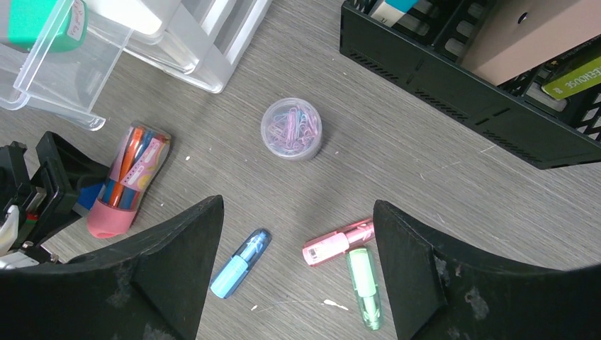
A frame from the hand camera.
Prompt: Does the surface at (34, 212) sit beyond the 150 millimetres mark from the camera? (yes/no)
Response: Yes

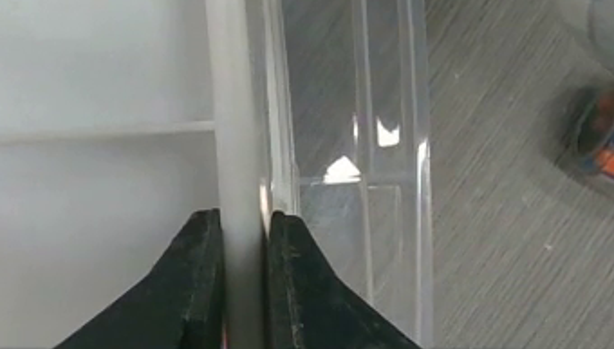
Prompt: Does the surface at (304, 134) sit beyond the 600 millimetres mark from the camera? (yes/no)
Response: No

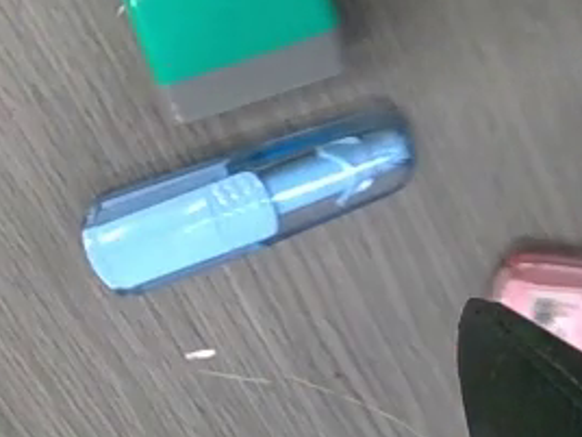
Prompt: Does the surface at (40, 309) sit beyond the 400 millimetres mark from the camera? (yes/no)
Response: No

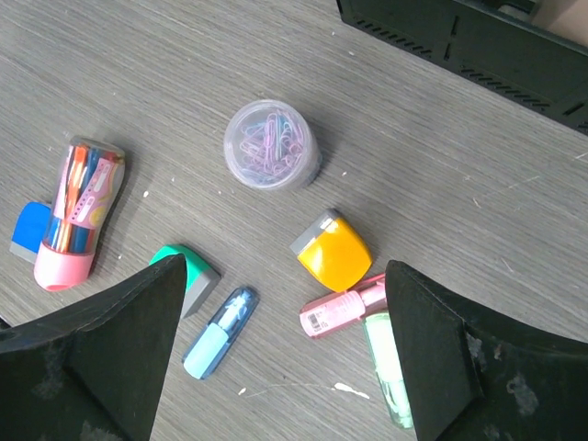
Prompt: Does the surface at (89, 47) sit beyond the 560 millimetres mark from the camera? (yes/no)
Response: No

